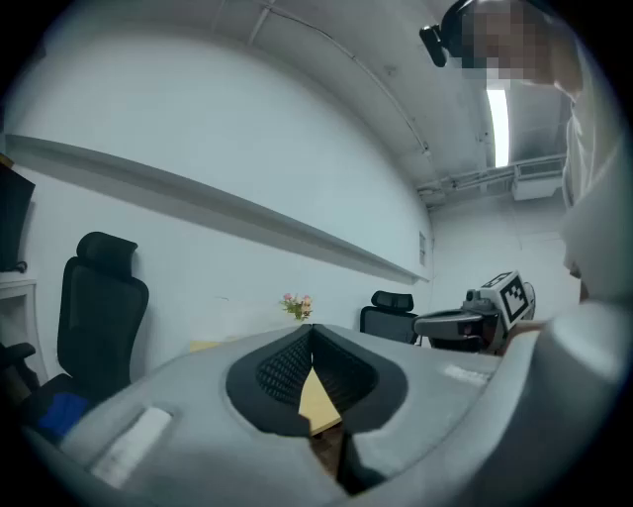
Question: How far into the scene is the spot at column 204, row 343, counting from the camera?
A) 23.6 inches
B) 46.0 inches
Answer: A

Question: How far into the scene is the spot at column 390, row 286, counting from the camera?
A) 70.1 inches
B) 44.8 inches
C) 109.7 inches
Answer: A

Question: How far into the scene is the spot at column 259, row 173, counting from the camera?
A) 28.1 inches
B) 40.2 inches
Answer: A

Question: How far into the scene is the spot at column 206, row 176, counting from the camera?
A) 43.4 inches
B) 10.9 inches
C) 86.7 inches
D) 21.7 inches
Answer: D

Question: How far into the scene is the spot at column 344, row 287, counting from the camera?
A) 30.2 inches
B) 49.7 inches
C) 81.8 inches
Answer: B

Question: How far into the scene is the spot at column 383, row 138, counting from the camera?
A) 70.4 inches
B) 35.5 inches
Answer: A

